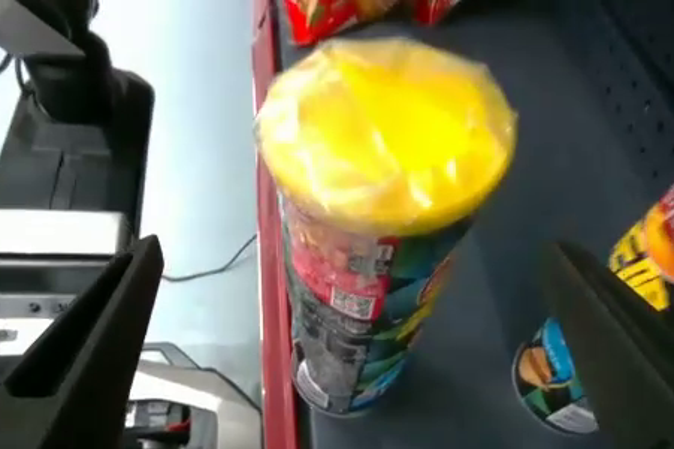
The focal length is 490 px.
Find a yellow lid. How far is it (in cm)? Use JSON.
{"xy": [387, 118], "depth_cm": 11.9}
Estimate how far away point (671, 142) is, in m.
0.379
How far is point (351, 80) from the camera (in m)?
0.126
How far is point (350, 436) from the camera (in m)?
0.298
